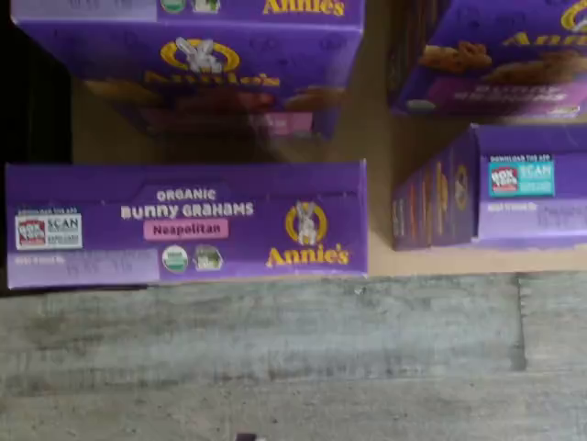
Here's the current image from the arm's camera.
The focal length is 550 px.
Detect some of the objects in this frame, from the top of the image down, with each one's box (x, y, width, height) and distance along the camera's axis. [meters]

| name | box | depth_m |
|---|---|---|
| purple cracker box | [12, 0, 352, 137] | 0.259 |
| purple cracker box | [389, 0, 198, 118] | 0.301 |
| purple cracker box | [393, 125, 194, 125] | 0.210 |
| purple cracker box | [6, 162, 362, 126] | 0.208 |

